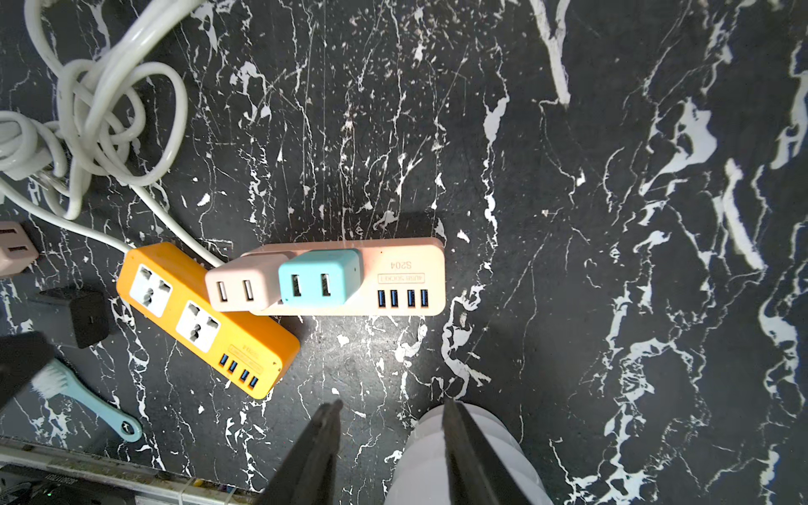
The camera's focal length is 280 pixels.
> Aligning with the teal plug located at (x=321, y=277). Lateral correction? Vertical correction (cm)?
left by 4 centimetres, then up by 1 centimetre
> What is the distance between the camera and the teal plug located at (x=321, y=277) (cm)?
16 centimetres
